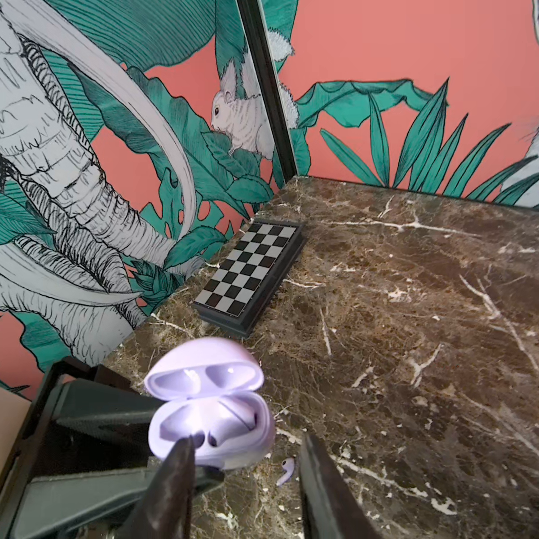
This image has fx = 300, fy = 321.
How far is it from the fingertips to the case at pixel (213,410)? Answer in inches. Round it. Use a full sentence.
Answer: The case at pixel (213,410) sits 1 inch from the gripper's fingertips.
